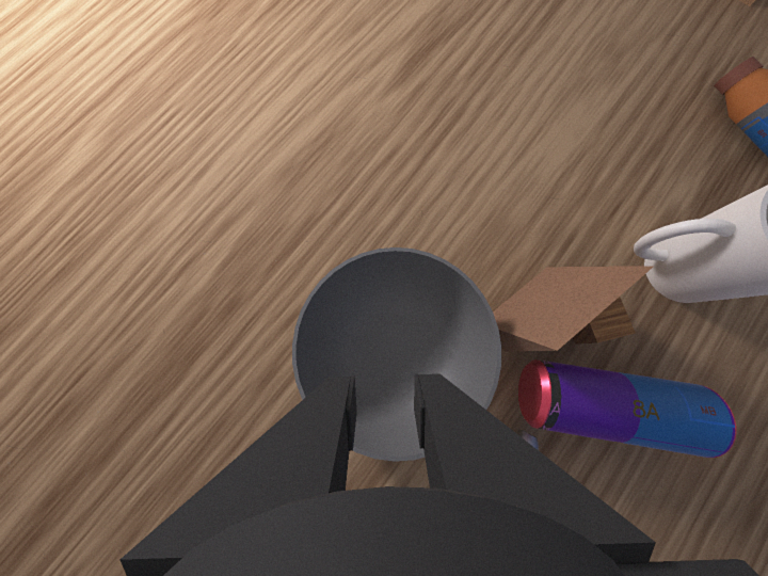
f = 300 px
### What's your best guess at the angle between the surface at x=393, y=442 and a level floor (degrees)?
approx. 70 deg

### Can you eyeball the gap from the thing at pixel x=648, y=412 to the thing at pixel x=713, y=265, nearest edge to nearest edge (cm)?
approx. 7.3 centimetres

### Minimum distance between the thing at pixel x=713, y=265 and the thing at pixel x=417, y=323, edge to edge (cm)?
approx. 14.0 centimetres

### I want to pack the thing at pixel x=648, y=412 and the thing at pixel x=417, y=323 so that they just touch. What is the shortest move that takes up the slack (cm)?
approx. 3.6 centimetres

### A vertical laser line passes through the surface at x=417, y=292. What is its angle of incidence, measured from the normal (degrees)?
approx. 44 deg

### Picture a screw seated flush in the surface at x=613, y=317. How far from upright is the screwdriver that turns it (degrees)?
approx. 0 deg

